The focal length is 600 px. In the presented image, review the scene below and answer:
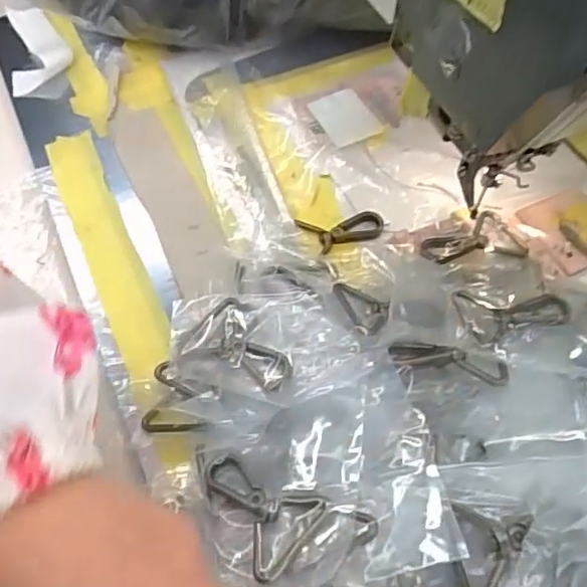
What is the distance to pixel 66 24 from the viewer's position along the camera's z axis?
1.606 feet

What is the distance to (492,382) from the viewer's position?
0.970 ft

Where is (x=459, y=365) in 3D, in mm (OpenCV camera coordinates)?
(86, 37, 308)

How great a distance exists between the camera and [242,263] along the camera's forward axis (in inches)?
14.27

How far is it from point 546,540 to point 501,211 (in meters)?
0.230

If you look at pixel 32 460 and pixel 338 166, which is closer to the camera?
pixel 32 460

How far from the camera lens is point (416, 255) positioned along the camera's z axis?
1.211 ft

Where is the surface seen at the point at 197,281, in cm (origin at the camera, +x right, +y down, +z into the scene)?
(-5.9, -0.7, 36.8)

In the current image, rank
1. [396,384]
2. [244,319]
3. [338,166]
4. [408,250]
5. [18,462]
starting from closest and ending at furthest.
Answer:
[18,462]
[396,384]
[244,319]
[408,250]
[338,166]

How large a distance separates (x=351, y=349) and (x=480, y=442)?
0.249 feet

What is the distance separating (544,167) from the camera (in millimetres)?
418

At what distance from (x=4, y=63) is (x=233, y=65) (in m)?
0.179

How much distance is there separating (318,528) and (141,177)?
10.79 inches

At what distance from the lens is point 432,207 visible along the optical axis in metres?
0.402

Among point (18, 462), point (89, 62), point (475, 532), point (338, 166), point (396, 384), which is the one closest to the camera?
point (18, 462)

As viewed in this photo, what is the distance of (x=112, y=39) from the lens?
1.555 feet

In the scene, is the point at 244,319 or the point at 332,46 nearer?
the point at 244,319

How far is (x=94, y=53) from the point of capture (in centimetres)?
47.8

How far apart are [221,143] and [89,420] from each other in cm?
25.8

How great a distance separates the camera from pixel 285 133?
1.429 ft

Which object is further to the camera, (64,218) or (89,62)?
(89,62)

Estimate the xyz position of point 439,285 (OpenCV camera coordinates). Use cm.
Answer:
(8.6, -0.4, 35.0)

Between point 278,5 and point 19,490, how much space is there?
0.386 meters
